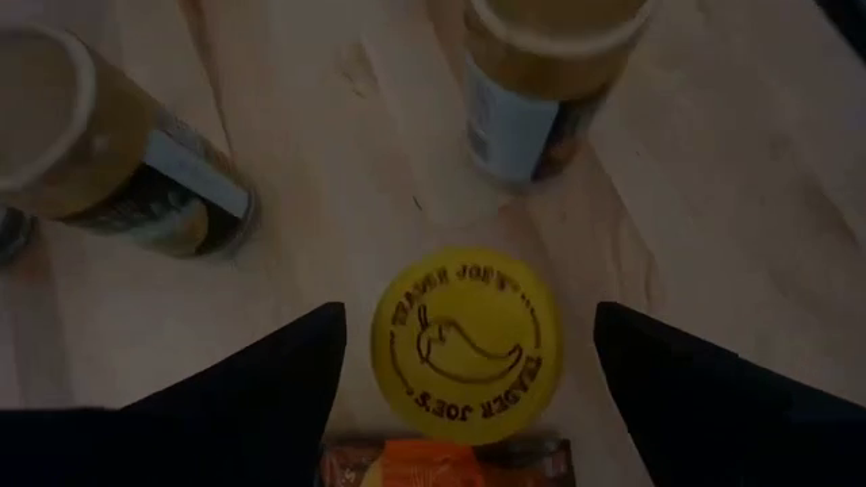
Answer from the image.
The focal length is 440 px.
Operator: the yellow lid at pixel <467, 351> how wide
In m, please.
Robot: About 0.047 metres.
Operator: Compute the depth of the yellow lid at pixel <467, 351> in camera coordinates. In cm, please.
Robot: About 10.9 centimetres.
